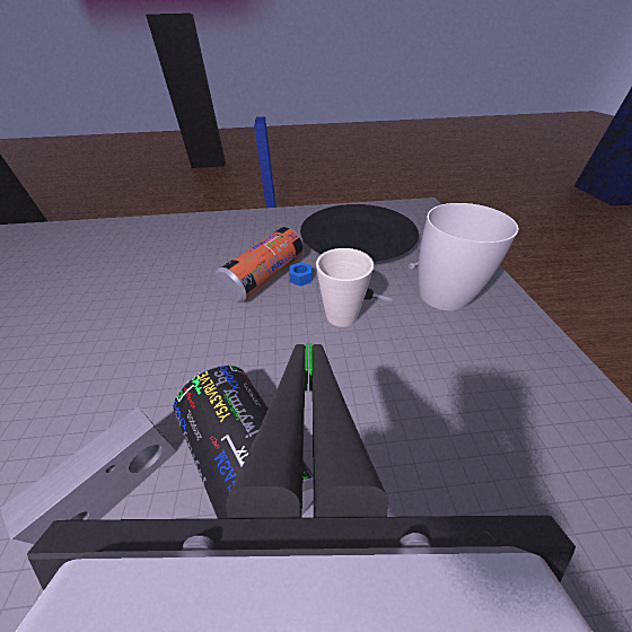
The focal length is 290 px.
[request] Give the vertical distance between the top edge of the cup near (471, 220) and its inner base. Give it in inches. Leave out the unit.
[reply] 4.0
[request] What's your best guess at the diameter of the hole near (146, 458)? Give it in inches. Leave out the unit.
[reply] 1.0
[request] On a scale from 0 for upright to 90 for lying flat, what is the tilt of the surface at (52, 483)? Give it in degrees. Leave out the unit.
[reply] 90
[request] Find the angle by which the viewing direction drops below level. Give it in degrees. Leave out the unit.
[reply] 44
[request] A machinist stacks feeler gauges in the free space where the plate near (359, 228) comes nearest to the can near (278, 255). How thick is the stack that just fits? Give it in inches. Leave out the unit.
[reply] 0.7
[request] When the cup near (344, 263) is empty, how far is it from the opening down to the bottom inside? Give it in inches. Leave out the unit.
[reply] 3.0
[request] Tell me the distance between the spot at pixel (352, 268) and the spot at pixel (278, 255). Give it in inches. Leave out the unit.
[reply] 4.5
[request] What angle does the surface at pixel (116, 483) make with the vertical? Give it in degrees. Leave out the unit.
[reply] 0
